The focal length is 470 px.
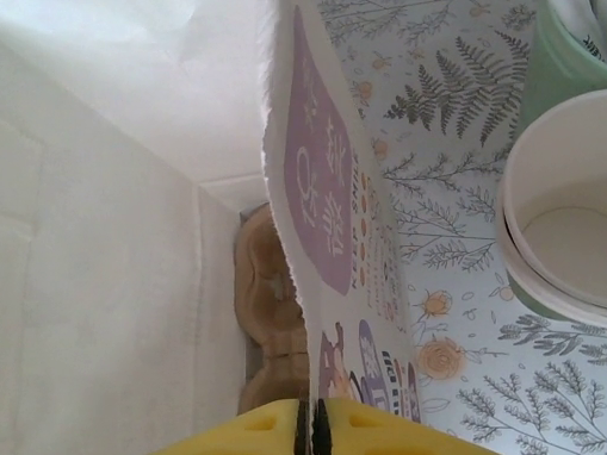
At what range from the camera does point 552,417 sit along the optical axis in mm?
288

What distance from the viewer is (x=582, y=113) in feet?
0.625

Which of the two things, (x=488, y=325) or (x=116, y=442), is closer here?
(x=116, y=442)

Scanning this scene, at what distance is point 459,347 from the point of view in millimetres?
319

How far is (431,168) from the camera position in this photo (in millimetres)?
364

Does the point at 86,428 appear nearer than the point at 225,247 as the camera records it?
Yes

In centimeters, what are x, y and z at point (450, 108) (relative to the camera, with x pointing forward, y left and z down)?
(37.3, -11.7, -9.4)

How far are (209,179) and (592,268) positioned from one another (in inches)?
8.87

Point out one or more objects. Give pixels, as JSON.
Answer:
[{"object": "brown cardboard carrier", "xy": [273, 315]}]

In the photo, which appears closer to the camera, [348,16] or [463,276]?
[463,276]

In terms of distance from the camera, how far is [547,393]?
0.293 metres

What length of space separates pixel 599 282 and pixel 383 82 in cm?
23.2

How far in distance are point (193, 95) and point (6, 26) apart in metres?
0.069

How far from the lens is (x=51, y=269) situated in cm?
18.5

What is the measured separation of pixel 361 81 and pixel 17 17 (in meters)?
0.295

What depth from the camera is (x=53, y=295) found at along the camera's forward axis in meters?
0.184

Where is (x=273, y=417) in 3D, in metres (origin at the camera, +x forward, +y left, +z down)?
(0.080, 0.005, 0.033)

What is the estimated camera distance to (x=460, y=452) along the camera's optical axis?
6.7cm
